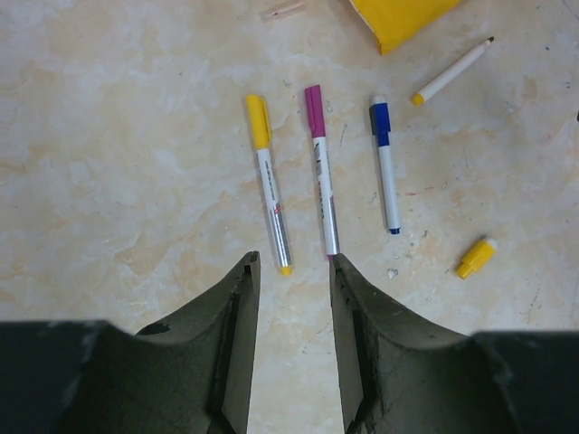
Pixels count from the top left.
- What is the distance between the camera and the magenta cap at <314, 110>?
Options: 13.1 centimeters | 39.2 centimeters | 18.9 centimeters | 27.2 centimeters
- 27.2 centimeters
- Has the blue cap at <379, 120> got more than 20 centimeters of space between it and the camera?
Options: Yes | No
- Yes
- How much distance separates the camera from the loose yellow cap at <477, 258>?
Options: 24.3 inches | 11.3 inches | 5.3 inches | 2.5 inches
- 11.3 inches
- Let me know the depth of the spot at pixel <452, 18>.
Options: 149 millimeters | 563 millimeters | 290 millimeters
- 290 millimeters
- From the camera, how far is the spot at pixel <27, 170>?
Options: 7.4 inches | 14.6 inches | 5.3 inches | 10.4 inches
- 10.4 inches
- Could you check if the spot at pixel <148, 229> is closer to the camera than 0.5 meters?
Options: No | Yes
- Yes
